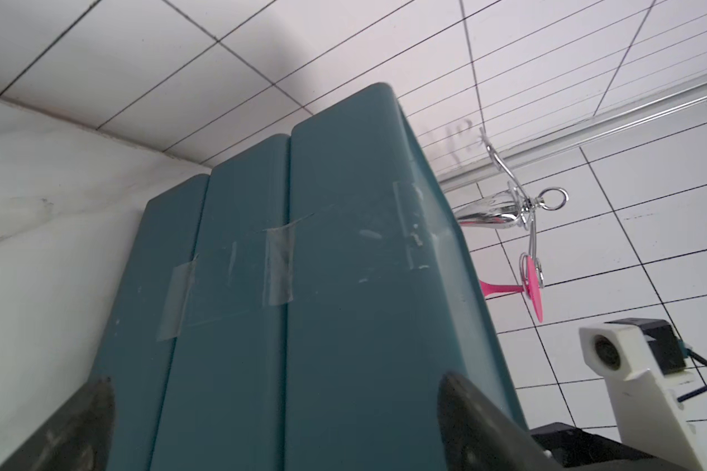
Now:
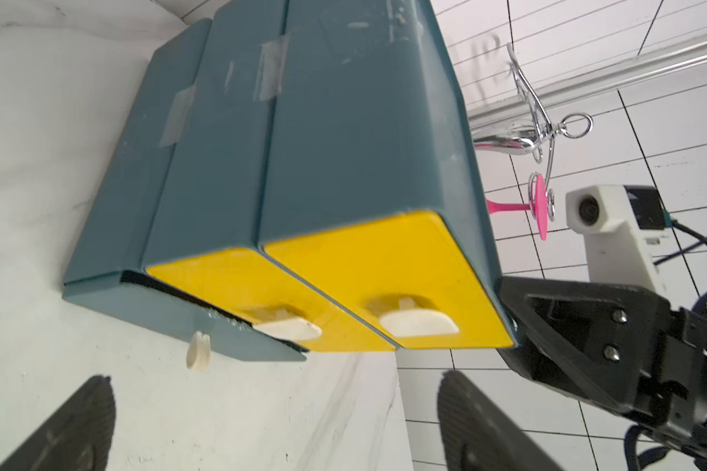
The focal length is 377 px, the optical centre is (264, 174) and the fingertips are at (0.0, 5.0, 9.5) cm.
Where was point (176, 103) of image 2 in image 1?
[174, 281]
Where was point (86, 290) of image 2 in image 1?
out of view
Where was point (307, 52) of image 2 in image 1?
[317, 254]
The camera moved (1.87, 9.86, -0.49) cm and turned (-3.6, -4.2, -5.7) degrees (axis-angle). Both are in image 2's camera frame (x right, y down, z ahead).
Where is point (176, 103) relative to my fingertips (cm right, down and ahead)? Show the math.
Same point in image 1: (174, 281)
Lens distortion: small
Corrected for the turn = (174, 281) rotated by (3.6, 4.2, 5.7) degrees = (195, 247)
Disparity in y = 247 − 103 = 144 px
Pixels from centre = 247 − 174 = 73 px
Depth = (focal length × move down − pixels from centre × move ahead) ÷ disparity = (377 × 9.86 − 73 × (-0.49)) ÷ 144 = (3717.22 − (-35.77)) ÷ 144 = 3752.99 ÷ 144 = 26.1 cm
Right of the camera ≈ -6.1 cm
Down from the camera ≈ -4.6 cm
From the fingertips = (right, down, depth) − fingertips = (-6.1, -4.6, 26.1) − (0.0, 5.0, 9.5) = (-6.1, -9.6, 16.6) cm
Between the fingers? no
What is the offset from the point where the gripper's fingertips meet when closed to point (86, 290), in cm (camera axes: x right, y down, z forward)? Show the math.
Same point in image 1: out of view, so can't triangulate
Depth ≈ 21.5 cm
Right of the camera ≈ -10.2 cm
Down from the camera ≈ 6.2 cm
From the fingertips = (right, down, depth) − fingertips = (-10.2, 6.2, 21.5) − (0.0, 5.0, 9.5) = (-10.2, 1.2, 12.0) cm
Between the fingers? no
